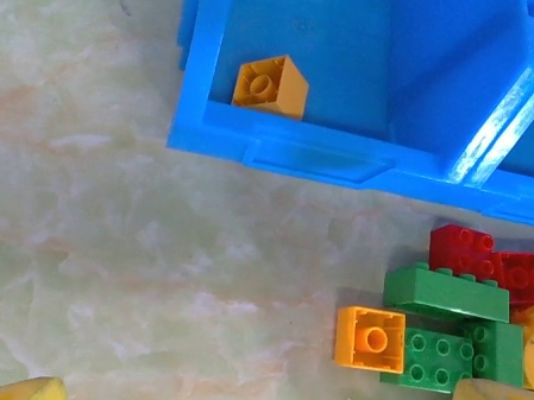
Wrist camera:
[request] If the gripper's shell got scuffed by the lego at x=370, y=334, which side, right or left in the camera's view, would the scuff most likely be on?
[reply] right
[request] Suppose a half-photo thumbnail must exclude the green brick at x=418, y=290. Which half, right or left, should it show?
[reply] left
